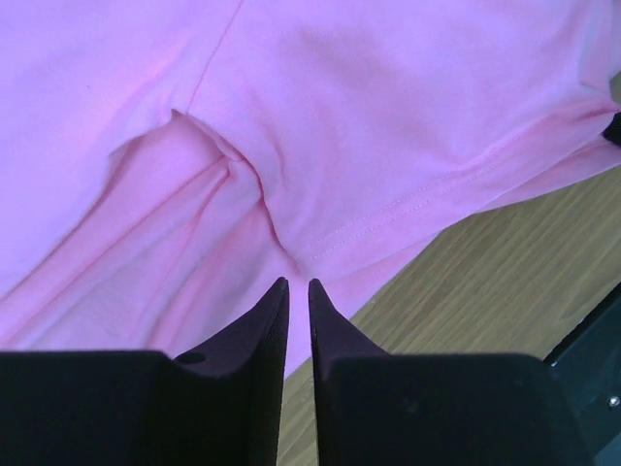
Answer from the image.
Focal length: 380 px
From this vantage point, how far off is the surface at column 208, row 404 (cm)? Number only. 4.9
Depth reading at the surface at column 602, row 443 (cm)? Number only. 31.7
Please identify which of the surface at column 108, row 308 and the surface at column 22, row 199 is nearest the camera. surface at column 22, row 199
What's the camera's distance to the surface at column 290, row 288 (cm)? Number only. 19.0
